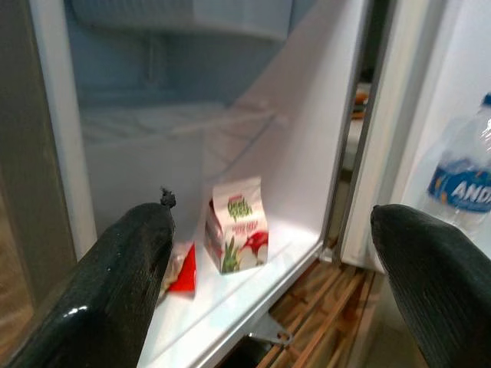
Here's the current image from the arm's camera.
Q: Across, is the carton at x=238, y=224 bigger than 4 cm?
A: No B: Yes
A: B
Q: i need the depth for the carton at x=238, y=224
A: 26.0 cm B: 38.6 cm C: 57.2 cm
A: B
